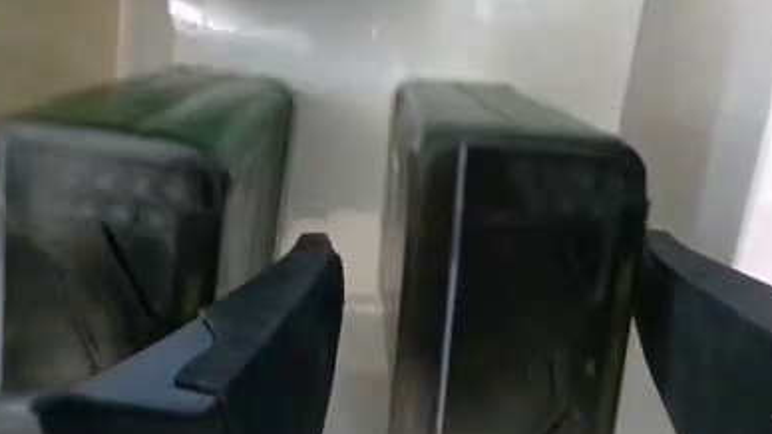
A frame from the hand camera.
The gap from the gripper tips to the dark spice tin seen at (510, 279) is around 2.4 cm.
